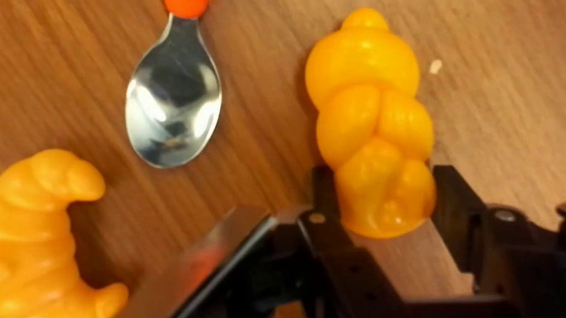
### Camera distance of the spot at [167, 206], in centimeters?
17.5 centimeters

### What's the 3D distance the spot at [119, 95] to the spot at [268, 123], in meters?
0.054 meters

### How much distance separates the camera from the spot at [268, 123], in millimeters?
172 millimeters

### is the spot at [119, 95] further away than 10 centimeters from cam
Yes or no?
yes

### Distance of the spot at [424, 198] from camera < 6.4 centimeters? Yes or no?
no

